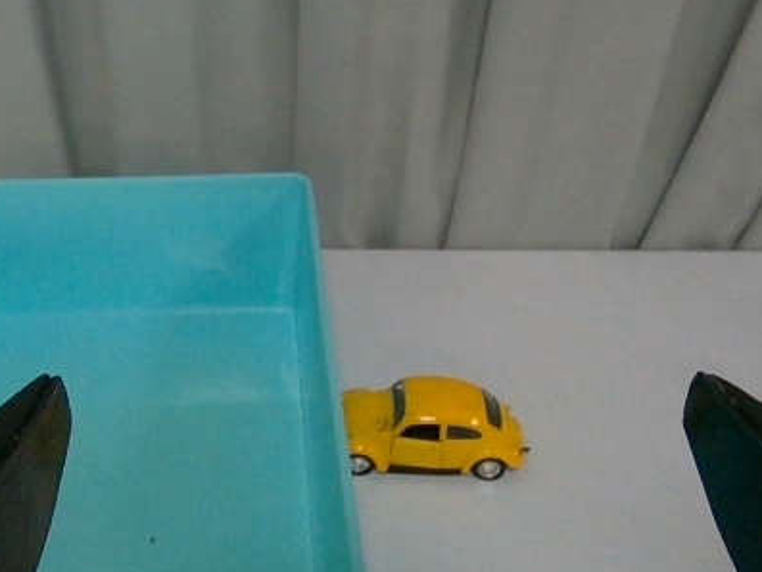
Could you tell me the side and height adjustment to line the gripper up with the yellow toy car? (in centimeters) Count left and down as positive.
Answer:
(-6.6, +21.5)
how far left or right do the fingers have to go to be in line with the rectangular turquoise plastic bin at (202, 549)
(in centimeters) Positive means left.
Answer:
+5.3
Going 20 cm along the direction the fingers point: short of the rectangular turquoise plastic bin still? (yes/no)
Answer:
no
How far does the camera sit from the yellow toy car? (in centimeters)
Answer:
38.9
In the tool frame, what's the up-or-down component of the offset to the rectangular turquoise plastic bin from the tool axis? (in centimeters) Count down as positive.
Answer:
+24.6
